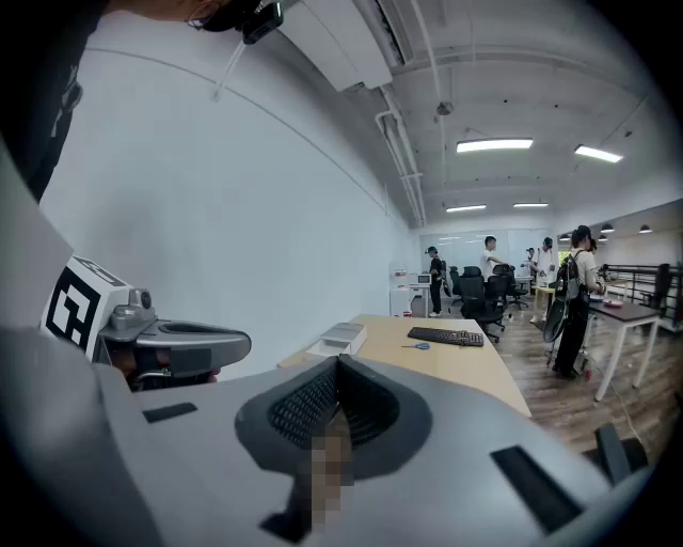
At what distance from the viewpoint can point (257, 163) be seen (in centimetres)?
61.4

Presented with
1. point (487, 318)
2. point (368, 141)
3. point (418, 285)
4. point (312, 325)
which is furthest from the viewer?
point (418, 285)

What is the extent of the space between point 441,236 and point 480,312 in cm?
367.7

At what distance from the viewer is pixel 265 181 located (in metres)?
0.661

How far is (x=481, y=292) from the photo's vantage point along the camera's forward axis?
202.1 centimetres

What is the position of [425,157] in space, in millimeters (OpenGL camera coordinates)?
(1857, 2617, -2907)

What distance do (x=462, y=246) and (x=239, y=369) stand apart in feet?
19.641

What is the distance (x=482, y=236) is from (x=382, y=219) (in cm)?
426.6

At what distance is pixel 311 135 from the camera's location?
3.054 ft

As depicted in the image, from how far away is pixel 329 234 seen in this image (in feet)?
3.667

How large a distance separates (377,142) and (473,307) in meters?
3.079

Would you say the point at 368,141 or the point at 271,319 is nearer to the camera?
the point at 271,319

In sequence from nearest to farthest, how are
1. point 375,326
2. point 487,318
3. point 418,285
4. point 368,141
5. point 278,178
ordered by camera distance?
1. point 278,178
2. point 375,326
3. point 487,318
4. point 368,141
5. point 418,285

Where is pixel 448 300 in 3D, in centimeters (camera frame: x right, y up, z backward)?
(329.0, -80.7, -442.6)

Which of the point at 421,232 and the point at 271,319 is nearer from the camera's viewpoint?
the point at 271,319

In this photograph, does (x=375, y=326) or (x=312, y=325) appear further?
(x=375, y=326)

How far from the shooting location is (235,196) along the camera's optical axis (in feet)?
1.776

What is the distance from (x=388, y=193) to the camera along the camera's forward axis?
2.783 metres

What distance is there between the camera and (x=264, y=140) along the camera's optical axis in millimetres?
626

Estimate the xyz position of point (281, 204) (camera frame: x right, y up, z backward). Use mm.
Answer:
(-310, 356, -753)

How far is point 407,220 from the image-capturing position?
14.882ft

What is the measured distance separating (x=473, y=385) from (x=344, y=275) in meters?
1.053

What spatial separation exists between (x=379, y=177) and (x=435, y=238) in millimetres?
3719
